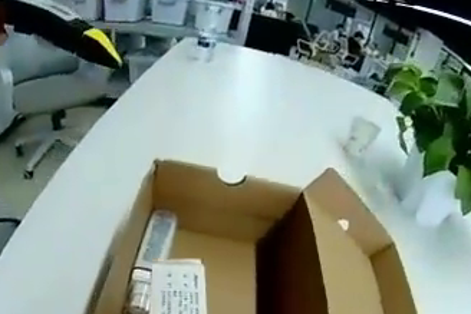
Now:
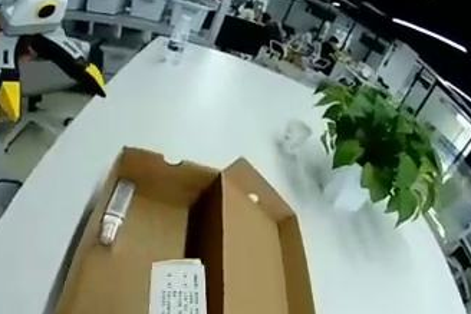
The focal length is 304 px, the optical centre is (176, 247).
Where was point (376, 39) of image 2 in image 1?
[399, 30]
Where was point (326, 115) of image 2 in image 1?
[401, 107]
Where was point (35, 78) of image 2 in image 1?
[53, 90]
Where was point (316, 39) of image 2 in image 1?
[341, 35]
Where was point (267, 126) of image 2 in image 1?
[326, 127]
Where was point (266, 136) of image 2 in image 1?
[327, 139]
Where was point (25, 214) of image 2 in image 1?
[20, 268]
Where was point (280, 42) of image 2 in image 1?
[307, 41]
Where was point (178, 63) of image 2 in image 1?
[211, 60]
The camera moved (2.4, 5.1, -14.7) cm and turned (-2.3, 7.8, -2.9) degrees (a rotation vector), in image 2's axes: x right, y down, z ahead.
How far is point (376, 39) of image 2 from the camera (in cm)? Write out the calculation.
Same point in image 1: (399, 30)
Lens distortion: too large to triangulate
Estimated depth ≈ 422.9 cm
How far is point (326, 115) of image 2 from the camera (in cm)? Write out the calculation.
Same point in image 1: (401, 107)
Lens distortion: too large to triangulate
Estimated depth ≈ 58.1 cm
